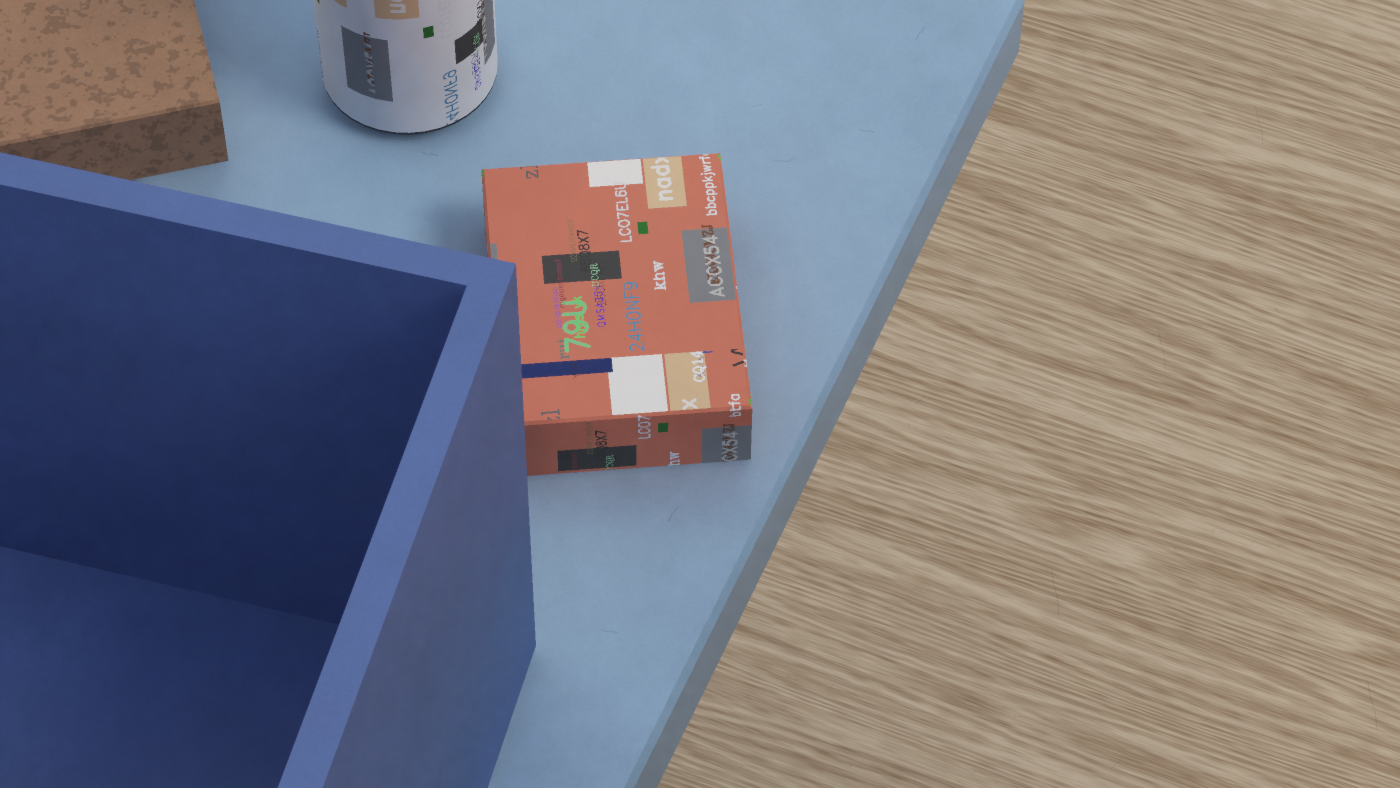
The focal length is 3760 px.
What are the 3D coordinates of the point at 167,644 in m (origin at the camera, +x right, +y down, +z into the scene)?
(-0.144, 0.068, 1.017)

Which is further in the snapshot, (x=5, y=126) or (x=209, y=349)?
(x=5, y=126)

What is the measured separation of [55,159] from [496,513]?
0.242 m

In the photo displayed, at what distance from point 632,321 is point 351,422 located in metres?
0.137

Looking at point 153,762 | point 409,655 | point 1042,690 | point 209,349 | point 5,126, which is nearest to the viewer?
point 409,655

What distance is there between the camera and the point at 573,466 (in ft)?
3.452

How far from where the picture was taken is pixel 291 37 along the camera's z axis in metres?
1.148

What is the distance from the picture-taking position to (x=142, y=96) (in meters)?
1.097

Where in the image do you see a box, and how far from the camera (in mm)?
(624, 312), 1056 mm

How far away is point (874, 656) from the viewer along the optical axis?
6.256 feet

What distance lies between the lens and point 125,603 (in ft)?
3.360

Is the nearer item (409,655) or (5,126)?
(409,655)

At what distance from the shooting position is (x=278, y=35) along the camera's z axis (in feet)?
3.769

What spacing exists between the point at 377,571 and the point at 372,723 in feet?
0.112

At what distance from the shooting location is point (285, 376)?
3.050 ft

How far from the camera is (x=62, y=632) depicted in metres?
1.019

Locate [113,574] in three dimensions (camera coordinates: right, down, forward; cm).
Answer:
(-16.1, 4.9, 102.9)

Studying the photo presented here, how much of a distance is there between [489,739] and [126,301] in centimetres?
15.4
